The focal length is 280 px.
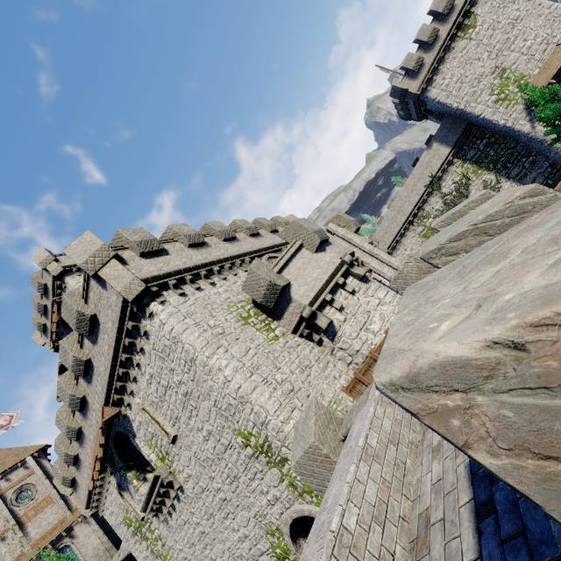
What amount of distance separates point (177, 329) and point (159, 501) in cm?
1021

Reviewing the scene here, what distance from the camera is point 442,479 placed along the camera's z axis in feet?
13.3

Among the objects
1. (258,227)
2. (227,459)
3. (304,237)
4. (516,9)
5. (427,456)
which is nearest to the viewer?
(427,456)

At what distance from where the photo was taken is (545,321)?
77 centimetres

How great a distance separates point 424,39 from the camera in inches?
1161

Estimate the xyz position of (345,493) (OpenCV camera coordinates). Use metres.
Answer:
(0.96, 3.12, 4.11)

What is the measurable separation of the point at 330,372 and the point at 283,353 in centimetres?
228

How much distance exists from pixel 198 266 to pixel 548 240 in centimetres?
1451

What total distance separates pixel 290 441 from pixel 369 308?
265 inches

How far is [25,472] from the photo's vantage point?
30234mm

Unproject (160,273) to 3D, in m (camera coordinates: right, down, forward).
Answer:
(-5.41, -0.30, 12.68)

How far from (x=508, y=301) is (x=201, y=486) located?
15898 mm

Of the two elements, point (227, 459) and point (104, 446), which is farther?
point (104, 446)

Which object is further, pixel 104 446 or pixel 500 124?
pixel 500 124

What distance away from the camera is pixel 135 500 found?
1673 cm

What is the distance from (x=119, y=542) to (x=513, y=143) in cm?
6178

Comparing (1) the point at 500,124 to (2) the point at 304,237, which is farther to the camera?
(1) the point at 500,124

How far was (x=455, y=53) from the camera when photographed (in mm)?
29359

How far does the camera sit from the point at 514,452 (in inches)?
34.7

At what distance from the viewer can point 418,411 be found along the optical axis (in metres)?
1.00

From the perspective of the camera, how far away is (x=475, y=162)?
33031 mm

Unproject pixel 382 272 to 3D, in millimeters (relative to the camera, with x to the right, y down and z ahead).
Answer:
(5430, -443, 14914)

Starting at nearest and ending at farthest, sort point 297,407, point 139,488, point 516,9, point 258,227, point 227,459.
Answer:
point 297,407, point 227,459, point 139,488, point 258,227, point 516,9
